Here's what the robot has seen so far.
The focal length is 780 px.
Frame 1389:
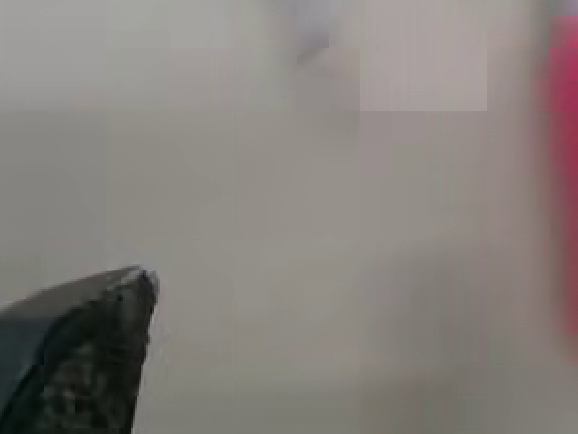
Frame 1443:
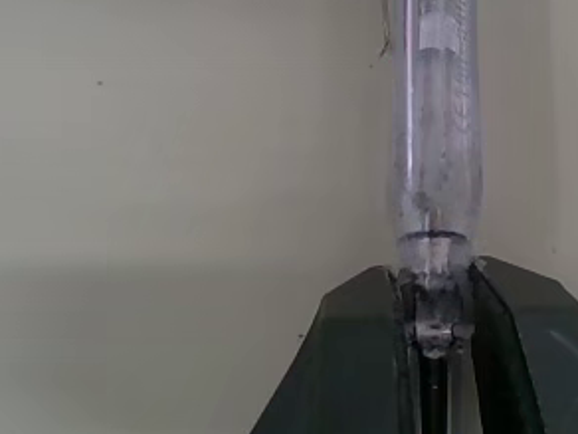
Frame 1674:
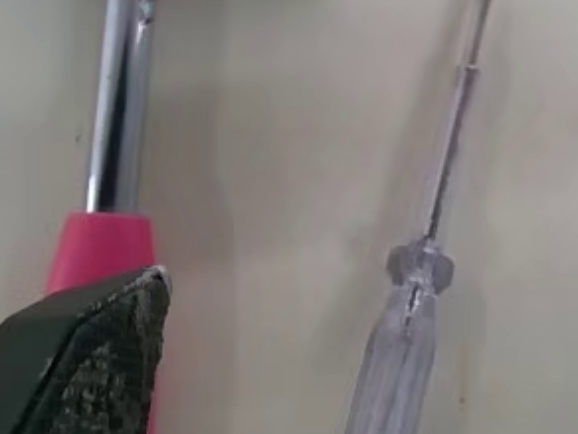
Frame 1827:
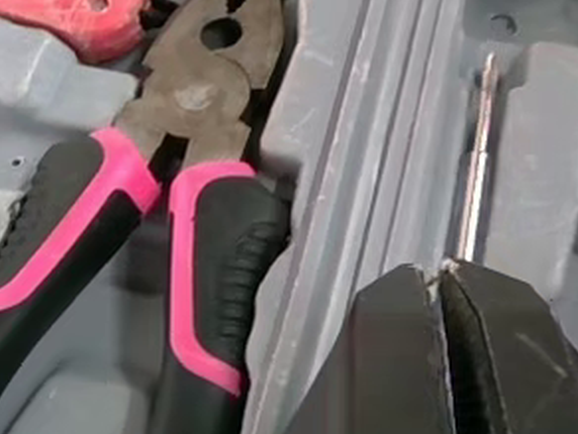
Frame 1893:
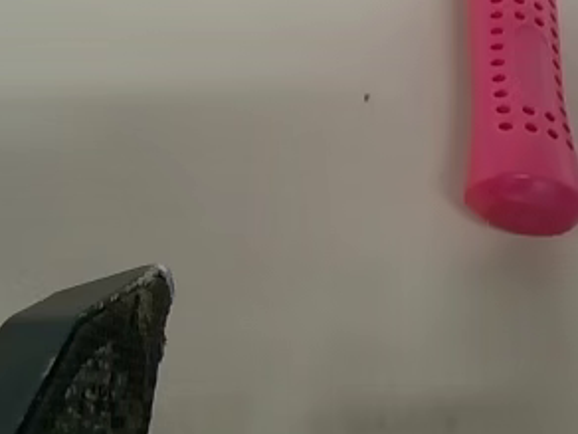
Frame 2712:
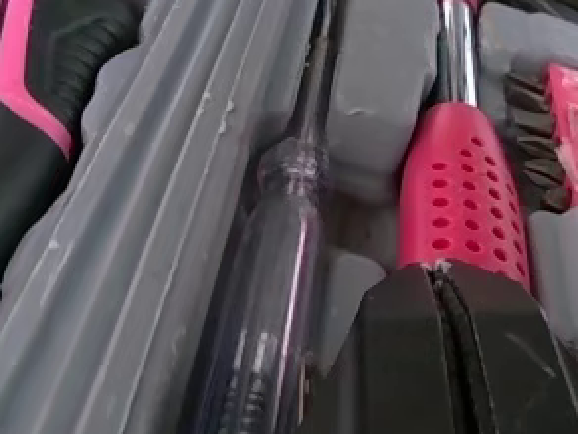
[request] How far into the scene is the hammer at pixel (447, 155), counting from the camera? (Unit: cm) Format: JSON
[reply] {"result_cm": 12.8}
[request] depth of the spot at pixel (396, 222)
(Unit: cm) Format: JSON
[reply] {"result_cm": 13.1}
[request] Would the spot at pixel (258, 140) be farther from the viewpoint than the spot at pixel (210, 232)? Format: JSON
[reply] {"result": true}
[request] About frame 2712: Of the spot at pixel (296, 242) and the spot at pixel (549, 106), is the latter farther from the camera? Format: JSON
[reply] {"result": true}
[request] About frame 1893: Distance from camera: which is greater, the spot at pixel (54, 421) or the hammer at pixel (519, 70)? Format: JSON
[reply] {"result": "hammer at pixel (519, 70)"}
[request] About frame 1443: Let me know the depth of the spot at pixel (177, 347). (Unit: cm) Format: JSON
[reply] {"result_cm": 10.3}
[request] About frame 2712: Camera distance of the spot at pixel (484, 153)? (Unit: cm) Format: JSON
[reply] {"result_cm": 13.0}
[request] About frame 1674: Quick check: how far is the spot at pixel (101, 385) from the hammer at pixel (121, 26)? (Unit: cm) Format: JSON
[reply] {"result_cm": 8.0}
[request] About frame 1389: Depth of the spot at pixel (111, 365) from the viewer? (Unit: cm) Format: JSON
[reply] {"result_cm": 8.8}
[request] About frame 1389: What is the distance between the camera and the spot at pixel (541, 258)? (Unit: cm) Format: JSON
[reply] {"result_cm": 15.3}
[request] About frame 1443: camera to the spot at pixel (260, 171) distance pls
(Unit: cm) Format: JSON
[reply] {"result_cm": 10.9}
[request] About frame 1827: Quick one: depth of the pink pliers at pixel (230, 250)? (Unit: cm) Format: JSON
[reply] {"result_cm": 13.2}
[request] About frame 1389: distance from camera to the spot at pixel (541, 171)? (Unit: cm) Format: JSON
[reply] {"result_cm": 16.8}
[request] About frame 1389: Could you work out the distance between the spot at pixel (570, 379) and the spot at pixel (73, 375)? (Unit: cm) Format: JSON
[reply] {"result_cm": 9.5}
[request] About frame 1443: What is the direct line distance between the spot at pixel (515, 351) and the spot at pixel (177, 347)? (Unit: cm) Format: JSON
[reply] {"result_cm": 4.8}
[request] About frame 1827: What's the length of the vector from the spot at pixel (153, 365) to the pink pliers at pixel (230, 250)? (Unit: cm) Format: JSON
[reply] {"result_cm": 2.3}
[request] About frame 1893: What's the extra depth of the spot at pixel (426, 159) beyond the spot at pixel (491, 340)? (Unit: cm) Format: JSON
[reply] {"result_cm": 2.2}
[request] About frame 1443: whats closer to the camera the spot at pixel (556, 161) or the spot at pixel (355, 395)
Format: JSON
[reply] {"result": "spot at pixel (355, 395)"}
